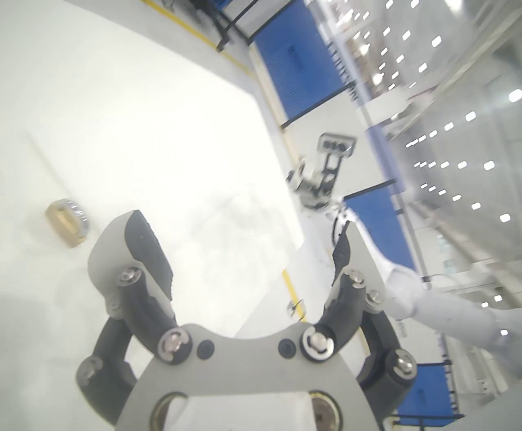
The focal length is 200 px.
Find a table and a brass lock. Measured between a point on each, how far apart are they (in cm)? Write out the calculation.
Table: pixel (143, 142), depth ≈ 30.1 cm
Brass lock: pixel (67, 222), depth ≈ 17.9 cm
Difference in the image plane ≈ 12.2 cm
Depth difference = 30.1 - 17.9 = 12.2 cm
Total distance = sqrt(difference in the image plane^2 + depth difference^2) = sqrt(12.2^2 + 12.2^2) = 17.3 cm
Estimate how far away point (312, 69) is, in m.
2.680
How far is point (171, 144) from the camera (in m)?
0.346
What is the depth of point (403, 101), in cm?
426.4
